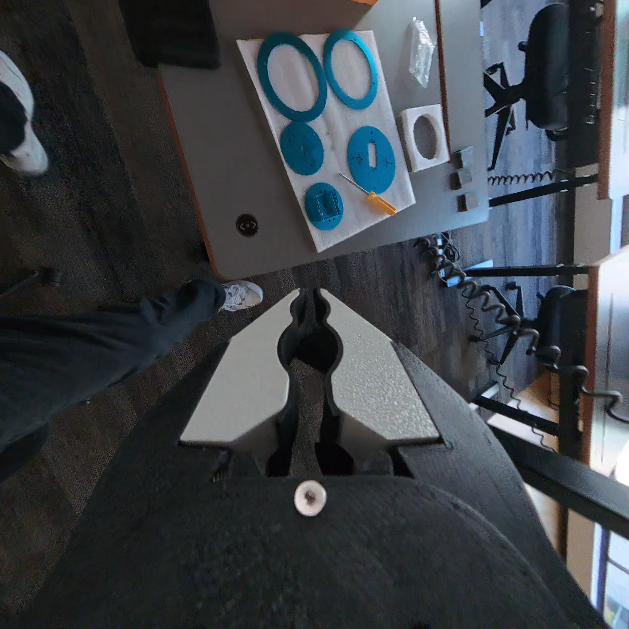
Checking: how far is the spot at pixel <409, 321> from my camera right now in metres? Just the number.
1.65
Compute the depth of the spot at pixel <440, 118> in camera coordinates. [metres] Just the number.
0.58
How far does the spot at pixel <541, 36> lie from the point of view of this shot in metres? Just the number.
1.24
